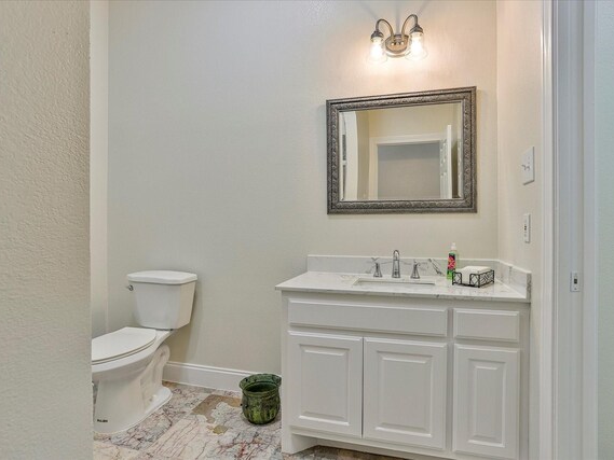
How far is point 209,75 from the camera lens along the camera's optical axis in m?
2.34

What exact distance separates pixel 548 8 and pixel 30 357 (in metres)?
1.61

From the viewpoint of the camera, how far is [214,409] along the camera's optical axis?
6.78 ft

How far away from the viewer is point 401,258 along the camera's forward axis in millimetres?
1983

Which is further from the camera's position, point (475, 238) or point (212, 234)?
point (212, 234)

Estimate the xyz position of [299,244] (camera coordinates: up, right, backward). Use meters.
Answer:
(-0.09, -0.04, -2.17)

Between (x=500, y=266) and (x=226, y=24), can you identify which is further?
(x=226, y=24)

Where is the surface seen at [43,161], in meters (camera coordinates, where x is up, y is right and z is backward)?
(0.09, -0.35, -0.48)

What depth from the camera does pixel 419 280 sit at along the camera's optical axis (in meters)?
1.84

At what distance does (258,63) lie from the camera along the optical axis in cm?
224

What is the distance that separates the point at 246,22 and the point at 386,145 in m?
1.22

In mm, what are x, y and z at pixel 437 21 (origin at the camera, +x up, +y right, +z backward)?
(1167, 731, -1926)

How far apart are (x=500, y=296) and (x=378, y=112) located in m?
1.20

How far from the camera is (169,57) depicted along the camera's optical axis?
2.42 m

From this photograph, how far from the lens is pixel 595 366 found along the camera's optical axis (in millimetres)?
1088

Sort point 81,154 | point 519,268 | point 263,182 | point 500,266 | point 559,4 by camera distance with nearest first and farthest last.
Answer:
point 81,154 → point 559,4 → point 519,268 → point 500,266 → point 263,182

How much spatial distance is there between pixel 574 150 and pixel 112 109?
274cm

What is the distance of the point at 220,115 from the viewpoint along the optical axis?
7.60 ft

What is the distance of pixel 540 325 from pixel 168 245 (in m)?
2.17

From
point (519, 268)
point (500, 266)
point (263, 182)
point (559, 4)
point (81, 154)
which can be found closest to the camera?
point (81, 154)

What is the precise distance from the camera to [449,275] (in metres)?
1.75

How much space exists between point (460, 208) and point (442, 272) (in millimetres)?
363

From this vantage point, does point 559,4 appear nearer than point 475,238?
Yes
